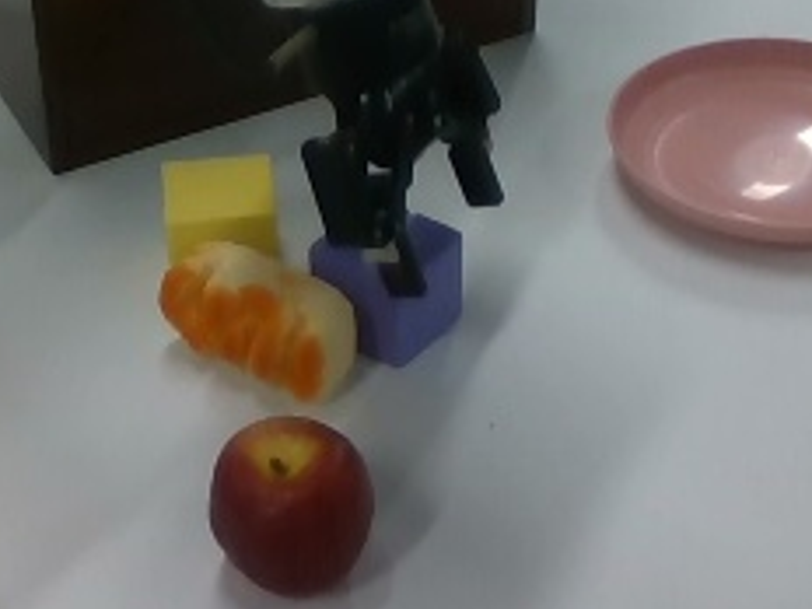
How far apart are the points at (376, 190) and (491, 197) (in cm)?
10.3
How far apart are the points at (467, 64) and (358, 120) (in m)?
0.100
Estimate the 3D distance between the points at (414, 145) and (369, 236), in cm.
5.9
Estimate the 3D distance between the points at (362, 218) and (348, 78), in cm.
7.1
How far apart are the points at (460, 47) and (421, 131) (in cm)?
6.0
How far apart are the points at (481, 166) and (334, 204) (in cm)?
12.4
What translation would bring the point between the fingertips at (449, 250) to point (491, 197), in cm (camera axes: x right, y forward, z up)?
2.7, 2.5, 2.6
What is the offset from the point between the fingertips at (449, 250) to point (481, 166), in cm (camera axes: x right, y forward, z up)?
2.0, 1.8, 4.4
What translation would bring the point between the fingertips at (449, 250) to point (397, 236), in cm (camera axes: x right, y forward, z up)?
-3.5, -5.6, 1.3
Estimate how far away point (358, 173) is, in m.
1.071
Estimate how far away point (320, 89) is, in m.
1.097
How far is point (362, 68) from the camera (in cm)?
107.6
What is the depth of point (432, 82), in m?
1.128
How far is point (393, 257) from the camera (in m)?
1.096
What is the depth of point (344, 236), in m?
1.085
